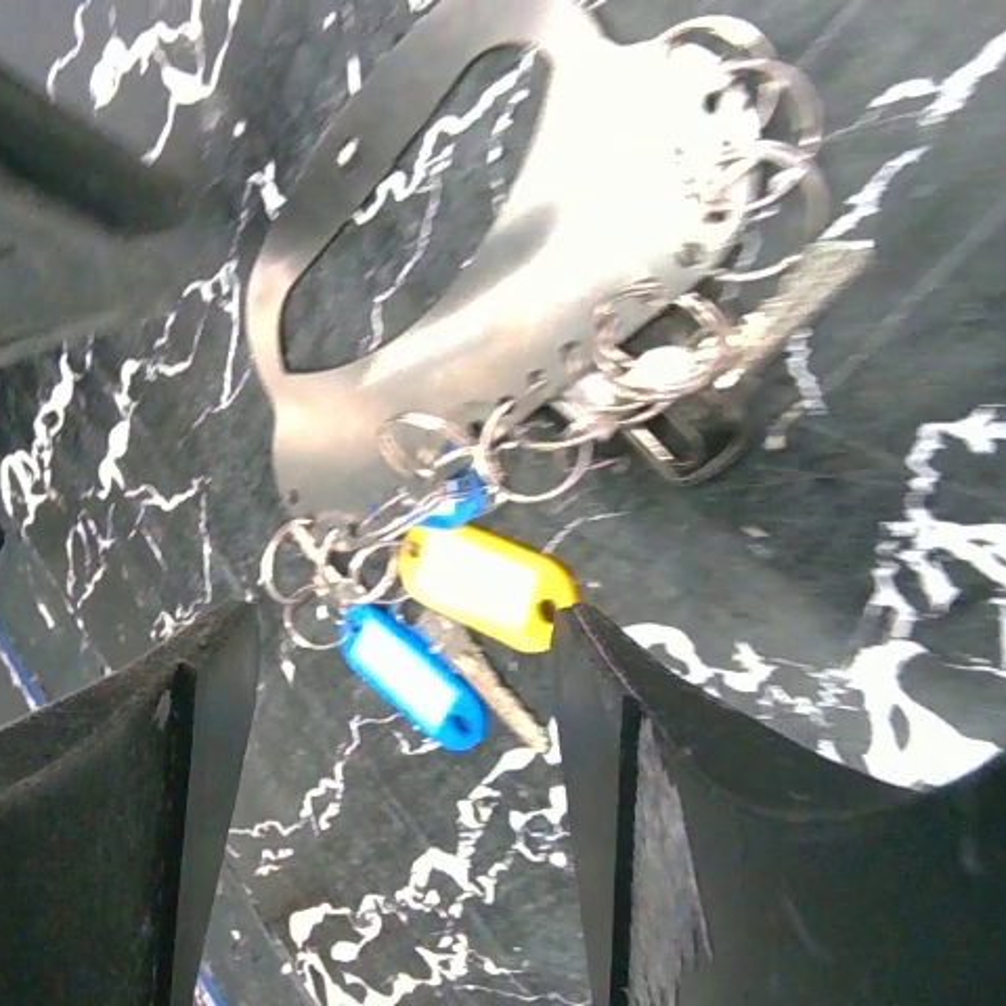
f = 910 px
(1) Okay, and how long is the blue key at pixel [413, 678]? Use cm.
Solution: 4.9
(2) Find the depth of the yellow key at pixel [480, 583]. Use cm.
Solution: 21.3
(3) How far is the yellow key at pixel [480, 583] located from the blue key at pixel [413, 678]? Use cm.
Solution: 3.6
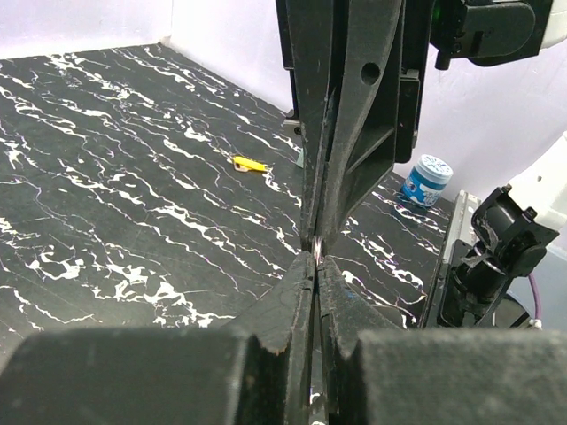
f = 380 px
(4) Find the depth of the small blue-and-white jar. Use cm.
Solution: 65.4
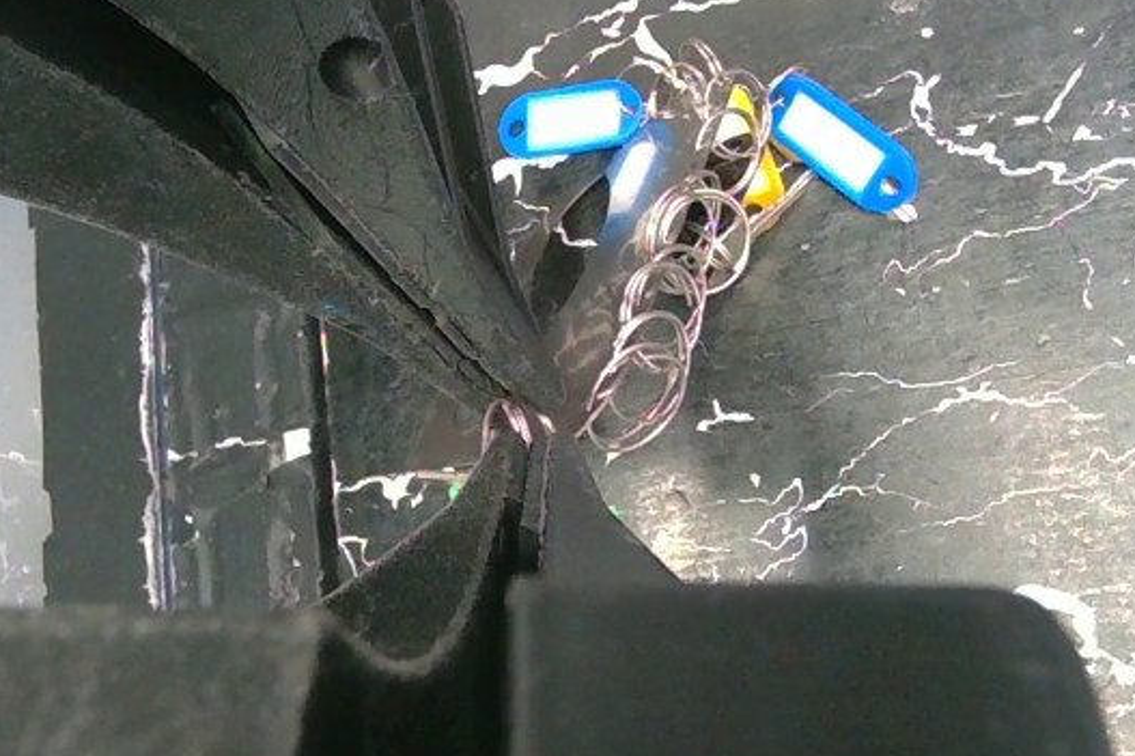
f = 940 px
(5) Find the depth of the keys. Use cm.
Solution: 25.7
